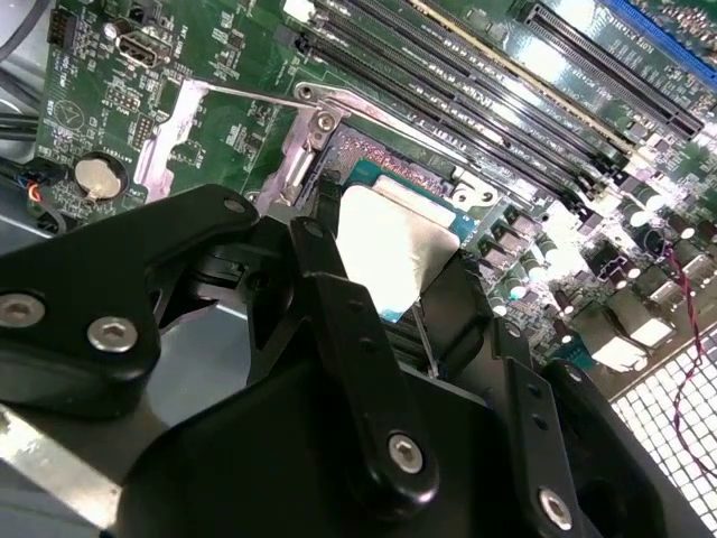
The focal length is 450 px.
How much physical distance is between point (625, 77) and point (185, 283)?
0.178m

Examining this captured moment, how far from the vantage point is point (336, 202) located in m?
0.132

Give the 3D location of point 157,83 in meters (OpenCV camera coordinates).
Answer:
(-0.082, -0.075, 0.181)

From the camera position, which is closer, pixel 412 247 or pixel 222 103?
pixel 412 247

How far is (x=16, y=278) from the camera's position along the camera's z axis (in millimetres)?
61

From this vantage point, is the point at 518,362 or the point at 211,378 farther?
the point at 211,378

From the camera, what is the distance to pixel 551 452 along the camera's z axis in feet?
0.253

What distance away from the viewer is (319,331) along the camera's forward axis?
80mm

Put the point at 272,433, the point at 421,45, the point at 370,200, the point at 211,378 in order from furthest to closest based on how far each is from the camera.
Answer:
the point at 211,378 → the point at 421,45 → the point at 370,200 → the point at 272,433

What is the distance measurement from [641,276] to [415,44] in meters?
0.167

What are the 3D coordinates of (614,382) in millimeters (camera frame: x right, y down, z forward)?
(139, 63, 238)

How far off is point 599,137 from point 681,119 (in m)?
0.030

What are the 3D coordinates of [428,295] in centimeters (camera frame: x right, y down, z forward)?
(2.5, 1.0, 15.6)

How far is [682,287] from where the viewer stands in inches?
7.82

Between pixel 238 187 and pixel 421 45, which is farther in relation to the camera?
pixel 238 187

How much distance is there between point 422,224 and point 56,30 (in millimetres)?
157

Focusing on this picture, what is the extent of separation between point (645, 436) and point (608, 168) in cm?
13.1

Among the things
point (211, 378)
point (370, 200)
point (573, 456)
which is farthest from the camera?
point (211, 378)

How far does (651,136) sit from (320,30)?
14.5cm

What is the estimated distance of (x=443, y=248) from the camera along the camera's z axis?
149 mm

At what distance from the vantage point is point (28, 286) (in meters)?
0.061

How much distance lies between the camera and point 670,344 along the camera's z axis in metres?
0.218

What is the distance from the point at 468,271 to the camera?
0.143 m
